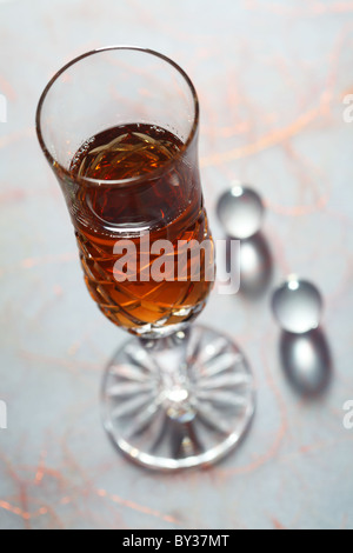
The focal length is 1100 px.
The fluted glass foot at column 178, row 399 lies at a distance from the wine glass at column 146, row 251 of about 4.6 inches.
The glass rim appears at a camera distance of 12.3 inches.
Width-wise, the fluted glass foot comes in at 2.4 inches.
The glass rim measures 1.8 inches across.
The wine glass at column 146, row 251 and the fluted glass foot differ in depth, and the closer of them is the wine glass.
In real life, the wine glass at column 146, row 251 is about 5.3 inches long.
